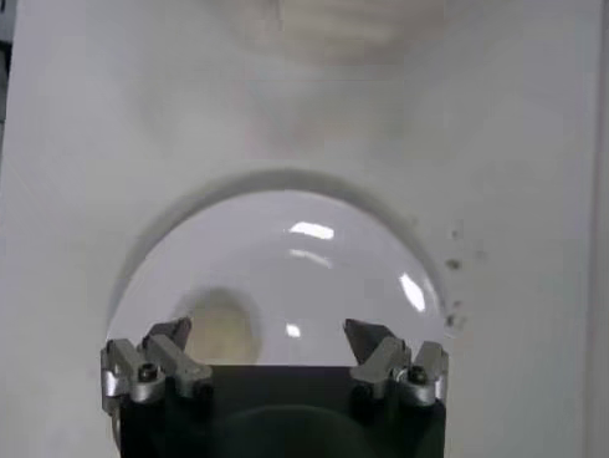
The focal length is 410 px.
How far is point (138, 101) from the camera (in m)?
0.38
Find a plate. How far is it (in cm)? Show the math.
Position in the image: (343, 269)
Edge pixels: (131, 275), (428, 279)
Apparent size = sqrt((428 - 131)**2 + (279 - 275)**2) = 297 px
Physical size ~ 26.9 cm
Depth = focal length * physical size / apparent size = 410 * 26.9 / 297 = 37.1 cm
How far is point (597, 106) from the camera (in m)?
0.43
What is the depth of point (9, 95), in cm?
37.4
